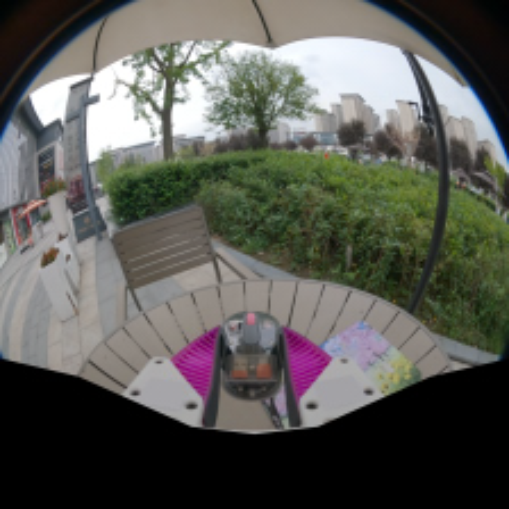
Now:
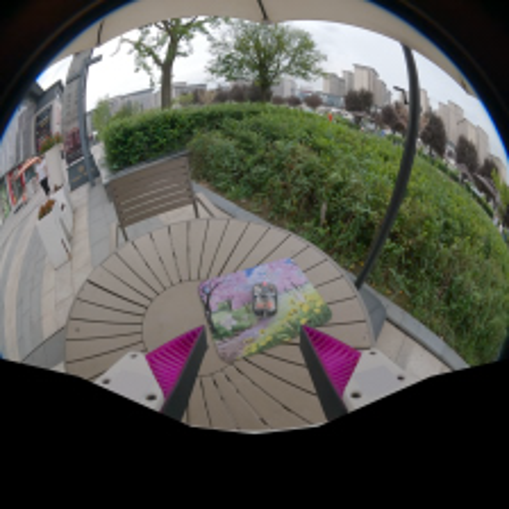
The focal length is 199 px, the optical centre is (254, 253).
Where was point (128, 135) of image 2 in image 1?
[133, 187]
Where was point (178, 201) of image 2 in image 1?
[195, 259]
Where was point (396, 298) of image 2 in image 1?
[433, 327]
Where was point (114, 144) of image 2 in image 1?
[119, 196]
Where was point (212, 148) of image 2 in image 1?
[222, 199]
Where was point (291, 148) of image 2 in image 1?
[305, 191]
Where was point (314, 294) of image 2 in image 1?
[401, 358]
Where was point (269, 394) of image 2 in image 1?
out of view
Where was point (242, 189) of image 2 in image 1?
[258, 241]
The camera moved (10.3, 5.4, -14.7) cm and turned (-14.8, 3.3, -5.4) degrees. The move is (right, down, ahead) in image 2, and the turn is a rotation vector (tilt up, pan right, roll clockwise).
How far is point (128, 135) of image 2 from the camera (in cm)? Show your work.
Match in image 1: (133, 187)
Lens distortion: too large to triangulate
Estimated depth ≈ 225.9 cm
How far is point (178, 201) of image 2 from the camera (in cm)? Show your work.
Match in image 1: (195, 259)
Lens distortion: too large to triangulate
Estimated depth ≈ 109.2 cm
